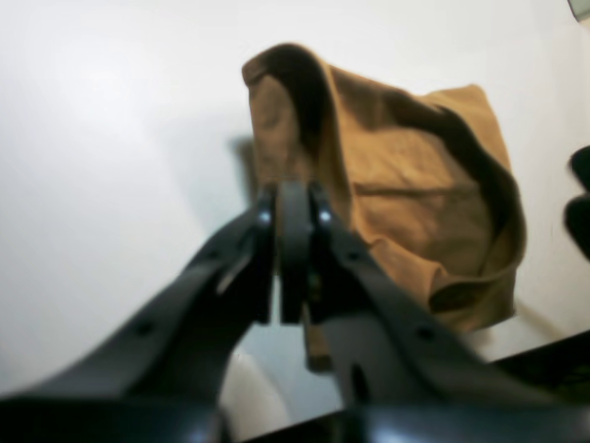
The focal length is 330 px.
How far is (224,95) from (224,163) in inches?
1.77

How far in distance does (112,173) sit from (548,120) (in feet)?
1.578

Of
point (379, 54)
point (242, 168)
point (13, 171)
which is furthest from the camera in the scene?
point (379, 54)

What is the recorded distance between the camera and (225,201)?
0.647ft

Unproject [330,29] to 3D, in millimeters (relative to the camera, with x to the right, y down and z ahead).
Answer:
(27, -152, 265)

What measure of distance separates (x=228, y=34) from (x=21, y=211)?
0.161 metres

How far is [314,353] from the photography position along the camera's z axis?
20.3 centimetres

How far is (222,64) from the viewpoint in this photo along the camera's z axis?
0.698 ft

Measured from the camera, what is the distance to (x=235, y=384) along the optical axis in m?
0.179

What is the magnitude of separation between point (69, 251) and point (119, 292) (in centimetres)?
3.0

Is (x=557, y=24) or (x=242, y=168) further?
(x=557, y=24)

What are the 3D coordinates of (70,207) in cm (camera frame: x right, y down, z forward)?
(-11.0, -0.7, 15.8)

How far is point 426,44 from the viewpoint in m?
0.324

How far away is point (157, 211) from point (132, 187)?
1.8 cm

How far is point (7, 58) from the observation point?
157mm

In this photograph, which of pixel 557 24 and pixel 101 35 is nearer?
pixel 101 35

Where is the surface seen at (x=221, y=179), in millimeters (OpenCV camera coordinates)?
(-44, -25, 199)

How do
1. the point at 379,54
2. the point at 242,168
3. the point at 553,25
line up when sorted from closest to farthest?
1. the point at 242,168
2. the point at 379,54
3. the point at 553,25

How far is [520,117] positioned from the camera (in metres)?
0.384

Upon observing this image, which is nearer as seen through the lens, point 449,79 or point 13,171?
point 13,171

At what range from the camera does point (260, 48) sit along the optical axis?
230 millimetres

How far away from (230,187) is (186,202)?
2.8 centimetres

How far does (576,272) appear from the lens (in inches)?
14.76
